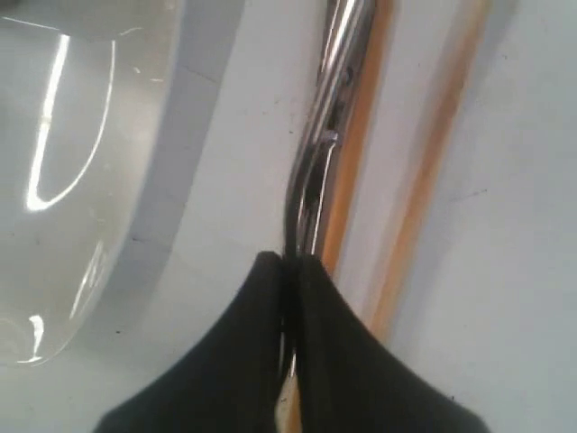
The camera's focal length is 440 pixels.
1. Estimate how far from the lens point (387,18) is.
0.165 meters
2. How far is point (160,184) from me, looking through this camera?
0.184 meters
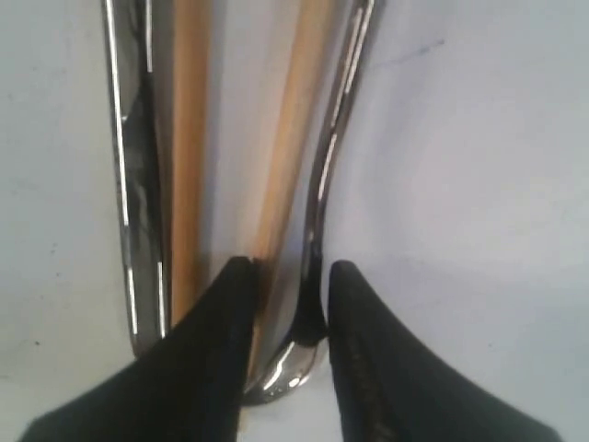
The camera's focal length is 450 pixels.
3. Estimate how far from the lens point (464,366) is.
0.145 meters
4. How far is the steel cutlery at (128,183) from me, looking through this camera?
0.111 meters
